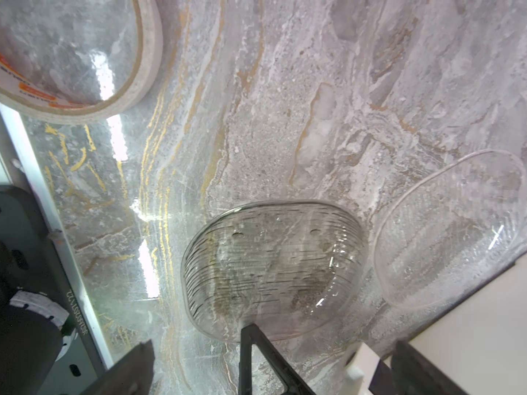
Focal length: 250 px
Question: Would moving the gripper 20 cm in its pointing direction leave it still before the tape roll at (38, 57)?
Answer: No

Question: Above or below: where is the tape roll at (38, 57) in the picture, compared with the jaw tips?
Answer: Above

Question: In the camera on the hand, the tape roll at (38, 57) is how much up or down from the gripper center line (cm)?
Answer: 9.9 up

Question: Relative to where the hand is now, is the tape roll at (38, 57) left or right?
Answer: left

